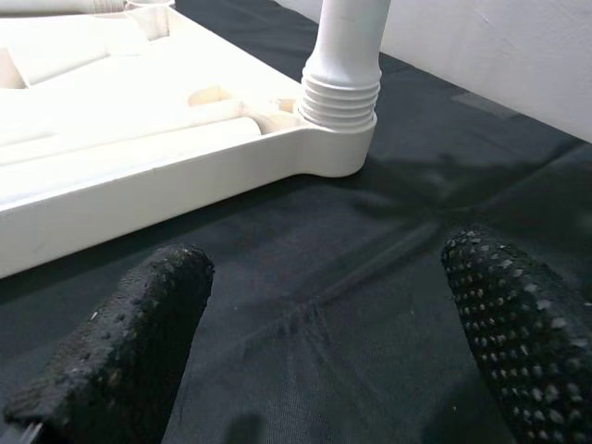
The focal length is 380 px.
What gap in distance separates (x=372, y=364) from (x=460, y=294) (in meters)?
0.095

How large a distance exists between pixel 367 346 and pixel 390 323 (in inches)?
0.73

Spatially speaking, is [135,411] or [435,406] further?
[435,406]

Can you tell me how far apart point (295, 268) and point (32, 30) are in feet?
1.044

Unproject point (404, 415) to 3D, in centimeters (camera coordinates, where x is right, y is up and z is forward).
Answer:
(4.4, -8.1, 15.6)

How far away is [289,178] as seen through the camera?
274mm

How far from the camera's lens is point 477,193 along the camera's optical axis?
280mm

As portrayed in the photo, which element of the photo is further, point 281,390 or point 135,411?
point 281,390

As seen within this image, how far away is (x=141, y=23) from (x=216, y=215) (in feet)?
0.928

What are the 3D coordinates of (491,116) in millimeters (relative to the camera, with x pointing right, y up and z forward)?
(201, 111, 392)

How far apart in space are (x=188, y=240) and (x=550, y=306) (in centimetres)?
19.0

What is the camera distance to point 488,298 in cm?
7.7

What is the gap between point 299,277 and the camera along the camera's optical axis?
0.679 ft

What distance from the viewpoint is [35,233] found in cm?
18.1

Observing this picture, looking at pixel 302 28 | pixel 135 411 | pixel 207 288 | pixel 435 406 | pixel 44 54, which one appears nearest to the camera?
pixel 135 411

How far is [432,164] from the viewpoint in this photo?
1.003ft

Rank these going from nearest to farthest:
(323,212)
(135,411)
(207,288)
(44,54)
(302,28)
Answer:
1. (135,411)
2. (207,288)
3. (323,212)
4. (44,54)
5. (302,28)

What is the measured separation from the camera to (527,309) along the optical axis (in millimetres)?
66

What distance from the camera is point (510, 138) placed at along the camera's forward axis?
35.6 centimetres

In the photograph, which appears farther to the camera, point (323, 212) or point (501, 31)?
point (501, 31)

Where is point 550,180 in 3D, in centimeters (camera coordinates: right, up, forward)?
(20.3, 3.3, 30.2)

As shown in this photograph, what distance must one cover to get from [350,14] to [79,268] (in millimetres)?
204

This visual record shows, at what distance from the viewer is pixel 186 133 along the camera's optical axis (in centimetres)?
24.9
